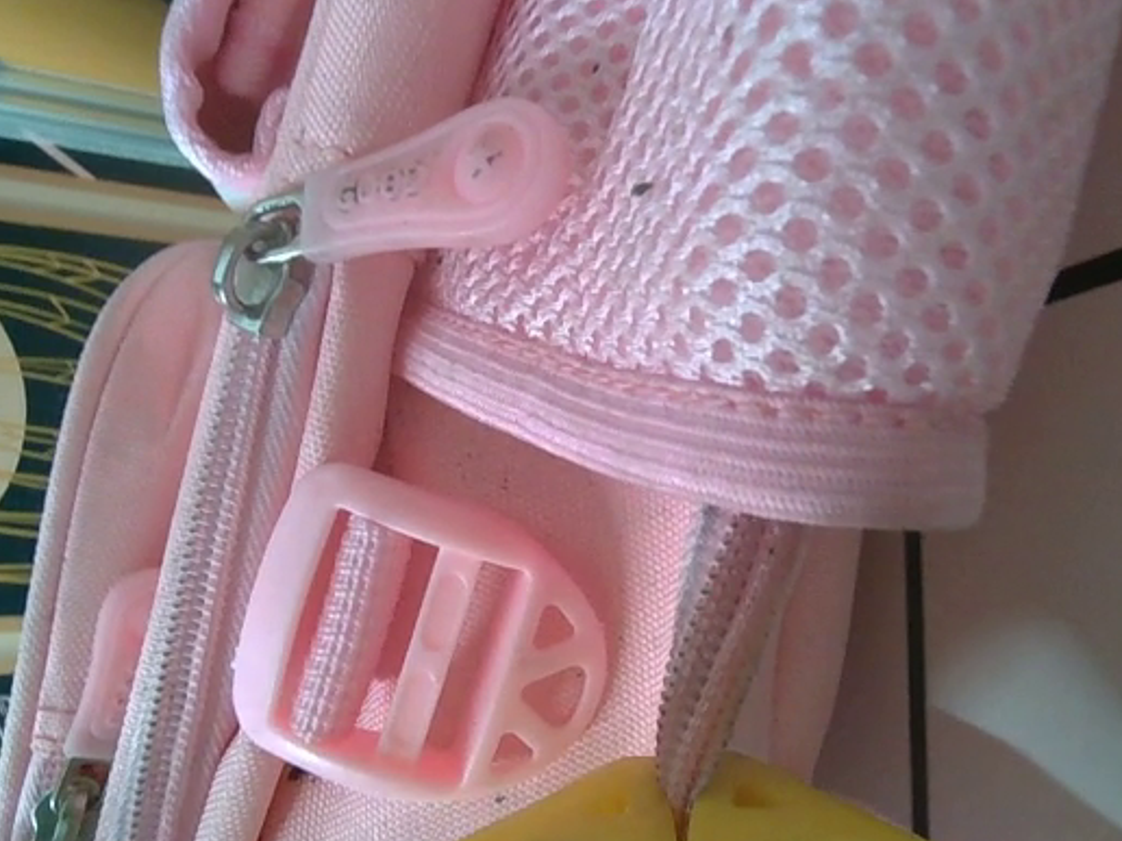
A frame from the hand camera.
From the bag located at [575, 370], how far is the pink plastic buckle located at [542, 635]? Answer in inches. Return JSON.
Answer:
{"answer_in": 1.2}
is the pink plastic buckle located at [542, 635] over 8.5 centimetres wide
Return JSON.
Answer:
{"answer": false}
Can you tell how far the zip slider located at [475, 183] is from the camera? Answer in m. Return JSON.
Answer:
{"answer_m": 0.074}
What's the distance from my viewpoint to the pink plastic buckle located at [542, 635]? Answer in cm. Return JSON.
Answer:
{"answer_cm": 9.3}
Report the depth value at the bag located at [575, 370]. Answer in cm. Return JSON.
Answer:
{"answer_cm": 7.6}
